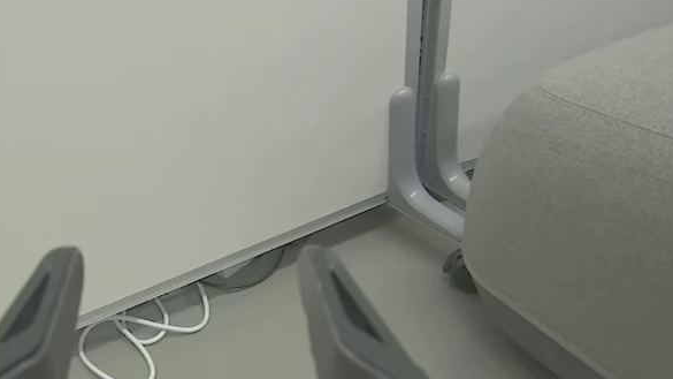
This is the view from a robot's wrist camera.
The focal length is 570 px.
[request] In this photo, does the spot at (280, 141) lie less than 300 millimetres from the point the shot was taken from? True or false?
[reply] False.
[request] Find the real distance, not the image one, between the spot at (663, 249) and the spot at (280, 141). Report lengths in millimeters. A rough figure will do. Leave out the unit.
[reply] 433
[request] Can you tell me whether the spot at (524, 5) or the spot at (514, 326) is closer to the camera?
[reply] spot at (514, 326)
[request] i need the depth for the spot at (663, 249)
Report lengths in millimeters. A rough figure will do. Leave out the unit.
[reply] 479
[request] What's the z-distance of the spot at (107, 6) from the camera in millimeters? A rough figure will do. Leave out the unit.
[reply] 554
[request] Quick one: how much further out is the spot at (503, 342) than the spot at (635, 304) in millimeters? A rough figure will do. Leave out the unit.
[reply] 243
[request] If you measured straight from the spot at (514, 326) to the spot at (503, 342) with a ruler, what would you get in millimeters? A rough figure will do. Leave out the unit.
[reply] 99
